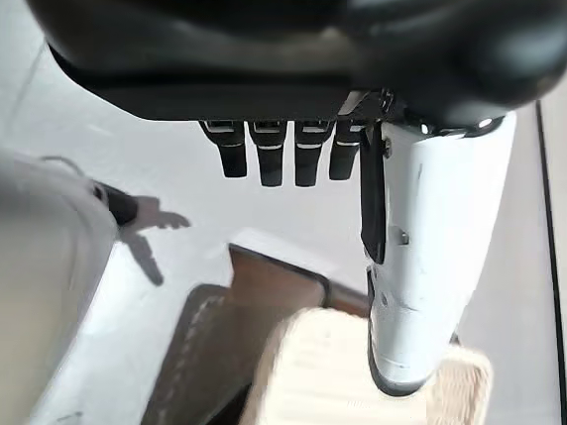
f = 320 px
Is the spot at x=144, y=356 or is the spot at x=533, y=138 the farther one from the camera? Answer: The spot at x=533, y=138.
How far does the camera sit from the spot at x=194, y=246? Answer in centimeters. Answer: 62.4 cm.
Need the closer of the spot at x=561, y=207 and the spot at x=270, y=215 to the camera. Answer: The spot at x=270, y=215.
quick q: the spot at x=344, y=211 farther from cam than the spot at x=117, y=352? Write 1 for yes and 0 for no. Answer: 1
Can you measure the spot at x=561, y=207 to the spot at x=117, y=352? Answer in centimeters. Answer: 127.6 cm.
